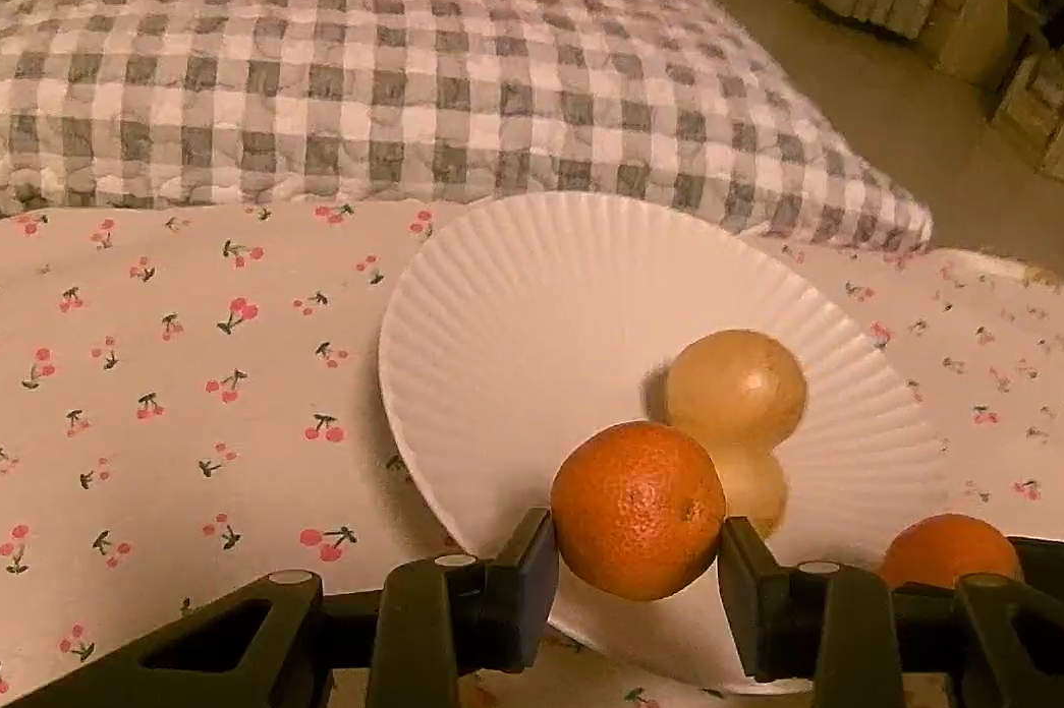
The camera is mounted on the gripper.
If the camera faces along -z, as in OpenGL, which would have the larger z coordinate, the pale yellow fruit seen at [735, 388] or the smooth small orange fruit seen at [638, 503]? the smooth small orange fruit
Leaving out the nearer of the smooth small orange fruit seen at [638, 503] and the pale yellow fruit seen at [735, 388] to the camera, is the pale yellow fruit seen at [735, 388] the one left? yes
